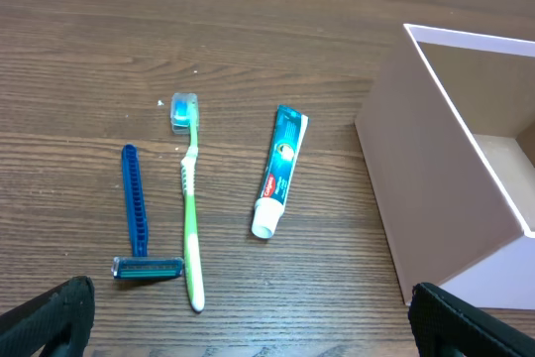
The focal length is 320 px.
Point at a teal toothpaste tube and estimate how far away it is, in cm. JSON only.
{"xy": [291, 122], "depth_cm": 29.6}
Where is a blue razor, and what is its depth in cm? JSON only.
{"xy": [133, 268], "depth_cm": 18.7}
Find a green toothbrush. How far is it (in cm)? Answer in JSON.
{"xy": [184, 112], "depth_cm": 28.1}
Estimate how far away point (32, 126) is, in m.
0.27
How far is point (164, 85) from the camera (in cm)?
32.0
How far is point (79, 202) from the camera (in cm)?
22.9
